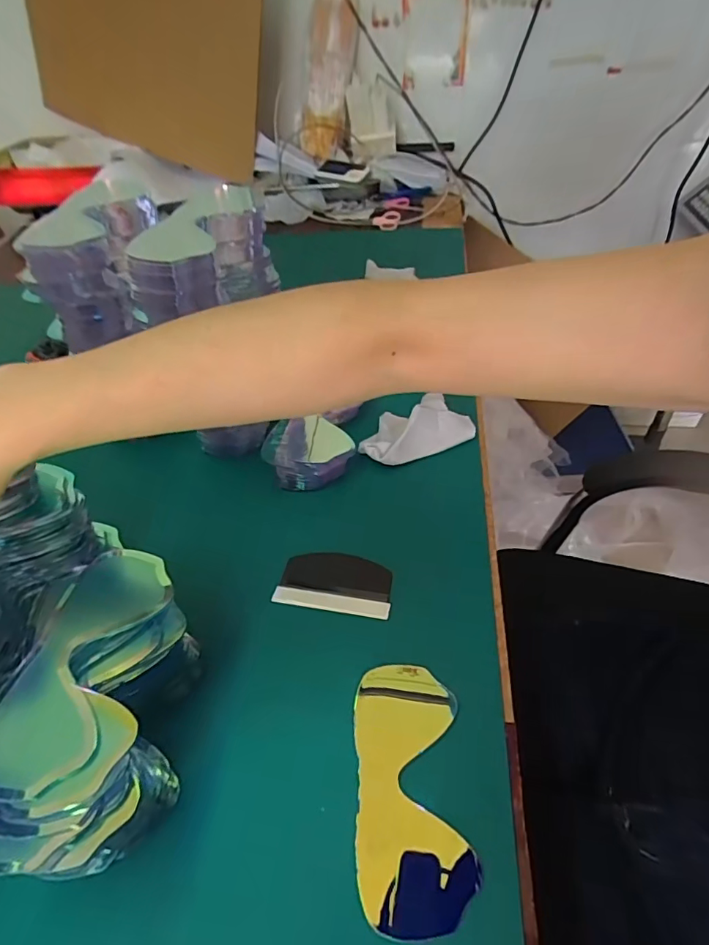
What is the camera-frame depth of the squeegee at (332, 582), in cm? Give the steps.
Opposite edges: (282, 575), (391, 592)
Real span parallel to the image plane ≈ 9.0 cm
Span in pixels = sqrt((391 - 282)^2 + (592 - 575)^2) = 110 px
Focal length ≈ 490 px
Depth = focal length * real span / span in pixels = 490 * 9.0 / 110 = 40.1 cm
